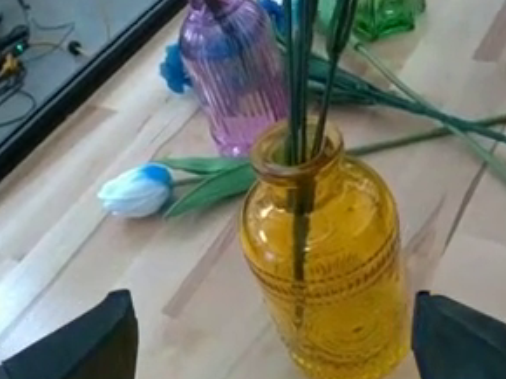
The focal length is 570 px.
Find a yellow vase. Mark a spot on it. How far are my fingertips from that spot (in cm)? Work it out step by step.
Where the fingertips would meet: pixel (279, 317), depth: about 11.0 cm
Yellow vase: pixel (339, 310), depth: about 22.2 cm
Forward = object depth - fingertip depth = 22.2 - 11.0 = 11.2 cm
Right of the fingertips: about 3.4 cm
Down from the fingertips: about 1.7 cm
Distance = sqrt(forward^2 + right^2 + down^2) = sqrt(11.2^2 + 3.4^2 + 1.7^2) = 11.8 cm
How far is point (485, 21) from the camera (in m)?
0.426
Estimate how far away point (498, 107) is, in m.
0.360
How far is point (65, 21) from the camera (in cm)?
297.9
